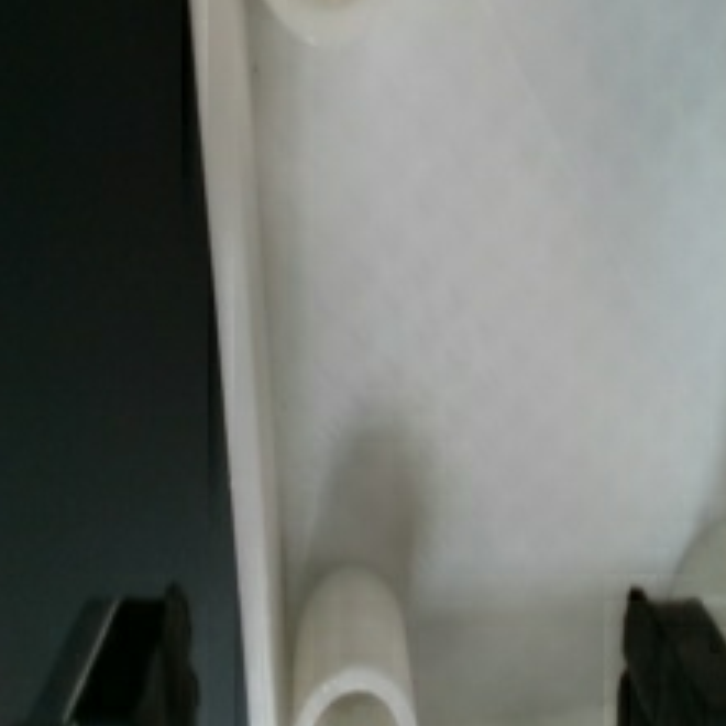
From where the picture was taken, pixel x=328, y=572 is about 15.2 cm away.
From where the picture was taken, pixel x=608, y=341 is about 14.2 cm away.
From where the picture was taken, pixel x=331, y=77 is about 12.5 cm away.
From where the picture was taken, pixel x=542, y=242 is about 13.5 cm away.
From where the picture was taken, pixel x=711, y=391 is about 14.6 cm away.
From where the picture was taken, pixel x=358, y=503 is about 14.8 cm away.
